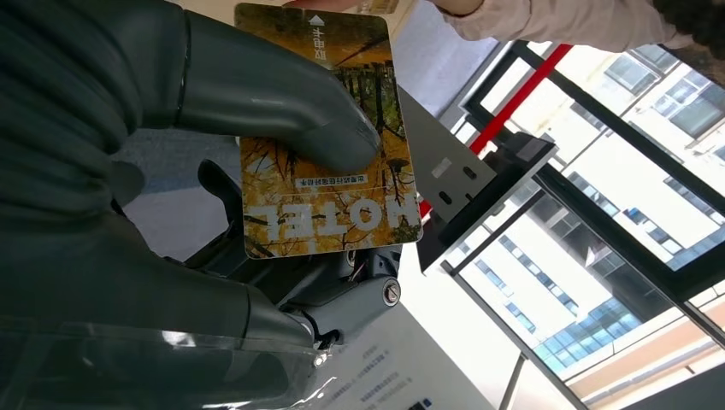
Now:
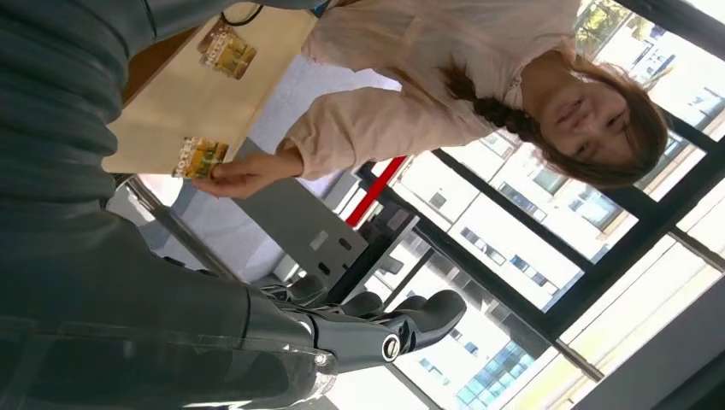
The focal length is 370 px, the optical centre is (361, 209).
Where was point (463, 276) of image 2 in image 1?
[568, 223]
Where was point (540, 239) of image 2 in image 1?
[680, 187]
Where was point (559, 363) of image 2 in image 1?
[682, 326]
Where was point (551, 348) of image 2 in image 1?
[672, 309]
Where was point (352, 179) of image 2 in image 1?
[459, 112]
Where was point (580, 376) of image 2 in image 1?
[709, 345]
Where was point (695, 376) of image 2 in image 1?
out of view
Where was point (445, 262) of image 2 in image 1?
[551, 207]
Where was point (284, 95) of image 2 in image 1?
hidden
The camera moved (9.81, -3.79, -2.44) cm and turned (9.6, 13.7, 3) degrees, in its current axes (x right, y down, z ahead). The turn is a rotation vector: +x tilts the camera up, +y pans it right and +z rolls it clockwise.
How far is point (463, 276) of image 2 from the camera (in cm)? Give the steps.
In image 1: (568, 223)
Lens distortion: small
Without the rotation = (568, 223) rotated by (-9.6, -13.7, -3) degrees = (468, 274)
Shift in x = 468 - 463 = 5 px, too small to triangulate
Estimated depth ≈ 375.1 cm
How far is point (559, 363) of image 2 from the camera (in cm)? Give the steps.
In image 1: (682, 326)
Lens distortion: small
Without the rotation = (682, 326) rotated by (-9.6, -13.7, -3) degrees = (571, 360)
Shift in x = 571 - 559 = 12 px
Pixels from centre = 571 - 361 = 210 px
Depth = (focal length * move right - pixels from centre * move ahead) / shift = (370 * 9.81 - 210 * (-2.44)) / 12 = (3629.7 - (-512.4)) / 12 = 4142.1 / 12 = 345.2 cm
